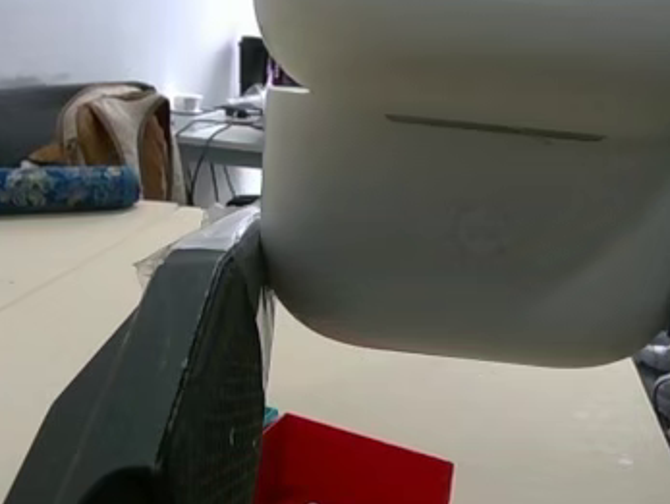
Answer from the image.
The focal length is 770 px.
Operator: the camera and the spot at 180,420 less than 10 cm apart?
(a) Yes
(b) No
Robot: a
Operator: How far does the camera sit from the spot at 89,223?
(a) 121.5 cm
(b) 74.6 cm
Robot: b
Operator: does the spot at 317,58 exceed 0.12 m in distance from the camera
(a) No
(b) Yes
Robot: a
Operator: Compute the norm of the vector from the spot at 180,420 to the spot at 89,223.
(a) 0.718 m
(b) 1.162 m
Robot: a
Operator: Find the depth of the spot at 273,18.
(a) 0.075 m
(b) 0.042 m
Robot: a
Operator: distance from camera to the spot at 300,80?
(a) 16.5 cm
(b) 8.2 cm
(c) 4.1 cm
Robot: b
